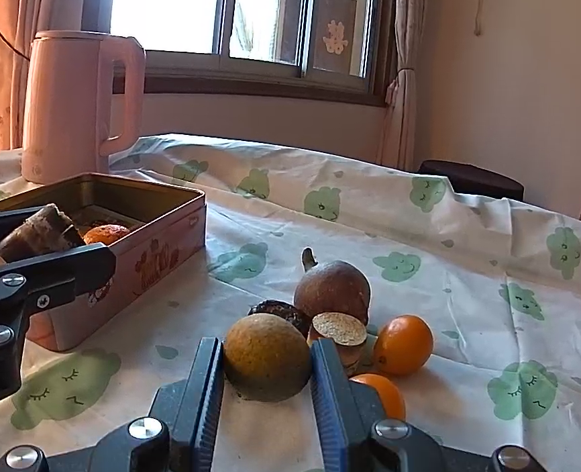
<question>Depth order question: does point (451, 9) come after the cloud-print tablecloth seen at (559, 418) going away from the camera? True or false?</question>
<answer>true</answer>
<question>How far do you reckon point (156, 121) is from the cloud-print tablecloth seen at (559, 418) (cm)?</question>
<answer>143.7</answer>
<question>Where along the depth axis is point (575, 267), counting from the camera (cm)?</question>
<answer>36.6</answer>
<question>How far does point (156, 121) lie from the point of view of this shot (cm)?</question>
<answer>137.2</answer>
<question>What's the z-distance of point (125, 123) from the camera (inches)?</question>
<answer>20.1</answer>
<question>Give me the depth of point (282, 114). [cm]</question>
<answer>180.7</answer>
